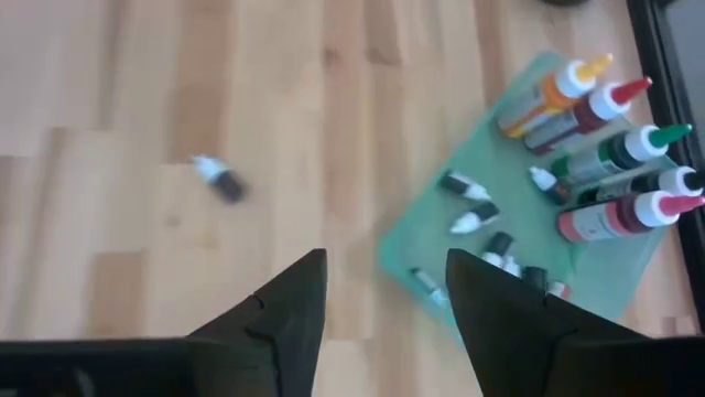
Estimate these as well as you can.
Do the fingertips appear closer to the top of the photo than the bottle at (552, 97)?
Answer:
no
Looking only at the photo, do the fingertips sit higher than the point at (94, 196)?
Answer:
no
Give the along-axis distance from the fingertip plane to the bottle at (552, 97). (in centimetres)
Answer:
22.1 centimetres
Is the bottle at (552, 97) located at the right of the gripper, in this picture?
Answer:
yes
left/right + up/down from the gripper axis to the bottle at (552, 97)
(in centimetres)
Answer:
15.9 centimetres right; 3.2 centimetres up
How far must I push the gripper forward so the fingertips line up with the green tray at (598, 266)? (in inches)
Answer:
8.7 inches
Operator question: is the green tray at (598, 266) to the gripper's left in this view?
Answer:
no
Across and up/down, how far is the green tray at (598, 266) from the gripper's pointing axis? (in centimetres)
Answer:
23.9 centimetres right; 13.4 centimetres down
